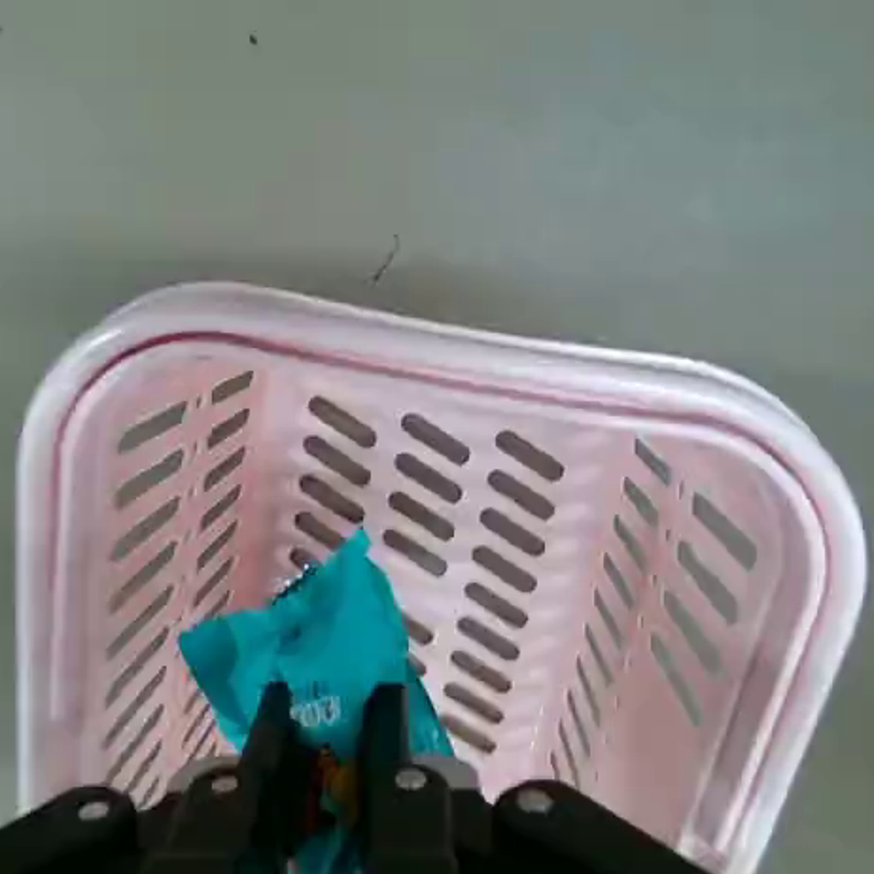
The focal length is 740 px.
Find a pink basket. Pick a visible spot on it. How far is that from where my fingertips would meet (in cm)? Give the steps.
Where the fingertips would meet: pixel (340, 714), depth ~ 15.6 cm
Pink basket: pixel (619, 547), depth ~ 28.9 cm
Ahead = object depth - fingertip depth = 28.9 - 15.6 = 13.3 cm
Right of the fingertips ~ 10.3 cm
Down from the fingertips ~ -1.9 cm
Distance = sqrt(ahead**2 + right**2 + down**2) = sqrt(13.3**2 + 10.3**2 + (-1.9)**2) = 16.9 cm
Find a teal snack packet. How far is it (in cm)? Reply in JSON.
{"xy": [330, 638], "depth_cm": 15.4}
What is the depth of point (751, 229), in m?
0.283
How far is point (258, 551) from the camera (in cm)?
34.0
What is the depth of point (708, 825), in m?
0.193
